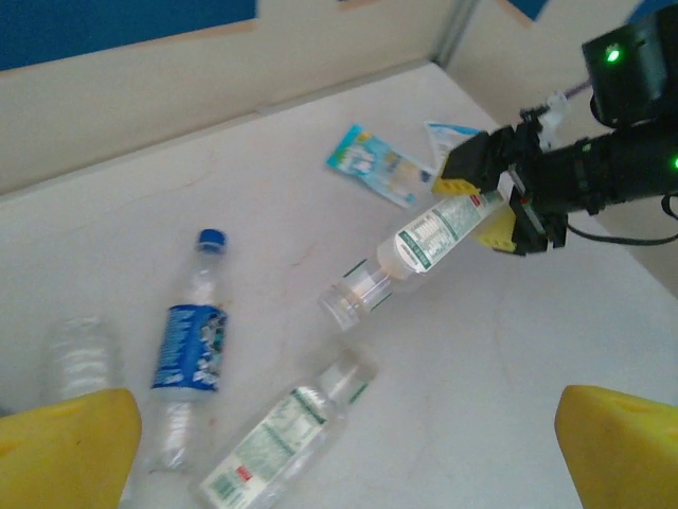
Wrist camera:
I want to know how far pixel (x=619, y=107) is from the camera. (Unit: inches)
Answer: 10.9
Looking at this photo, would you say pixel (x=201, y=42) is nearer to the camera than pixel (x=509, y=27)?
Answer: yes
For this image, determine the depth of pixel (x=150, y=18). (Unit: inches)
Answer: 17.1
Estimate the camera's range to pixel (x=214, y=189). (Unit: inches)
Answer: 20.6
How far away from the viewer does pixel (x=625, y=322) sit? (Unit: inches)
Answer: 21.6
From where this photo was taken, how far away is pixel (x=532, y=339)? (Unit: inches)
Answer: 19.9
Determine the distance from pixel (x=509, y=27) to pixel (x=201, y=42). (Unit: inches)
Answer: 19.5
